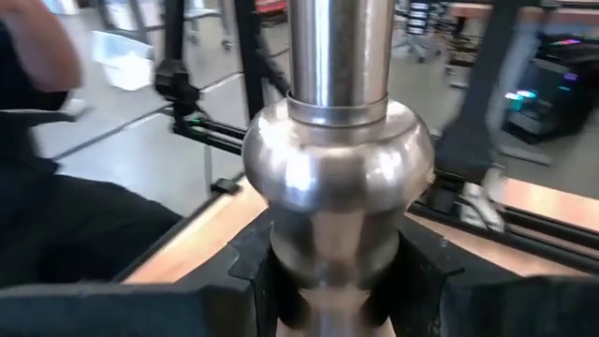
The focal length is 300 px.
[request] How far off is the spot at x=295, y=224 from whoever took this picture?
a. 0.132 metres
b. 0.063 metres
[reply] b.
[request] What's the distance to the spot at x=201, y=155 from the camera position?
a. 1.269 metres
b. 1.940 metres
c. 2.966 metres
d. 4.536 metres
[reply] b.
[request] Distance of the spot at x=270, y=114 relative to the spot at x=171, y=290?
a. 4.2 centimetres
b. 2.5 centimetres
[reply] a.
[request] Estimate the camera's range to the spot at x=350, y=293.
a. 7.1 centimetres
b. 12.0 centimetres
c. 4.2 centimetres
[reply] a.
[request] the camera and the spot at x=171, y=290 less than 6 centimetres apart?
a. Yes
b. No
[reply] a.
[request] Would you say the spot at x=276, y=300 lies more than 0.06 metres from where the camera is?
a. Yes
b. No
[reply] a.
